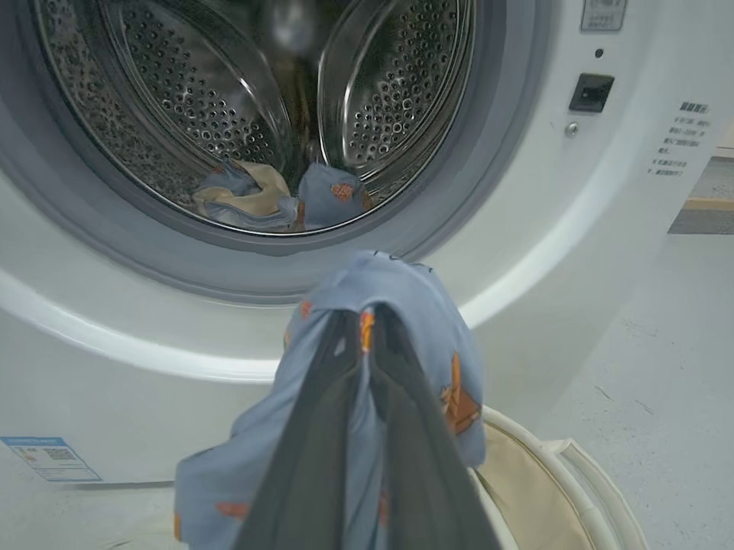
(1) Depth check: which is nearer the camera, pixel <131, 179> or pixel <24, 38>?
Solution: Closer: pixel <24, 38>
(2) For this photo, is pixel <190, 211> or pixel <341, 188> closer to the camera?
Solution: That's pixel <190, 211>.
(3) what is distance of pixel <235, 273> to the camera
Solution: Estimated at 30.1 centimetres.
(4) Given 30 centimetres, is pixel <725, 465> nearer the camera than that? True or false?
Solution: False
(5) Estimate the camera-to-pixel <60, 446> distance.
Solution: I'd estimate 39.3 centimetres.
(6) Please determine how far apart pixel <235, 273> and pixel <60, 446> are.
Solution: I get 29.7 centimetres.
